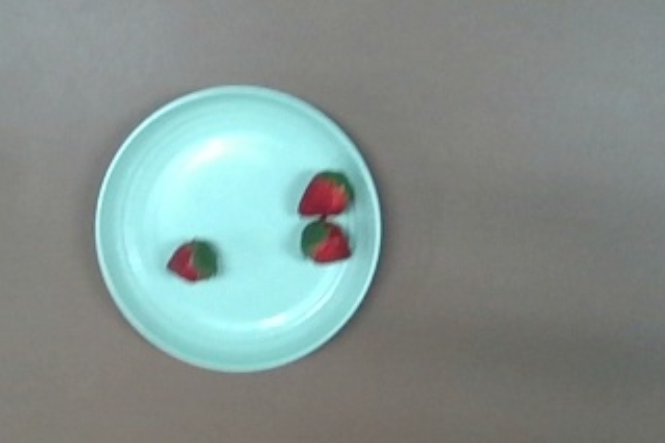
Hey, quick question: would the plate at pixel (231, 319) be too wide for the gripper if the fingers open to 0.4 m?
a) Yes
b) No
b)

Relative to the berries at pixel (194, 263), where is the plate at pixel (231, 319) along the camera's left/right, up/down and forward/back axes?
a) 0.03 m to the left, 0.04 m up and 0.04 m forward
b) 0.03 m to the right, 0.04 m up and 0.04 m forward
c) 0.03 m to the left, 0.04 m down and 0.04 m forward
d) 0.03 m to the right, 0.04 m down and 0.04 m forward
d)

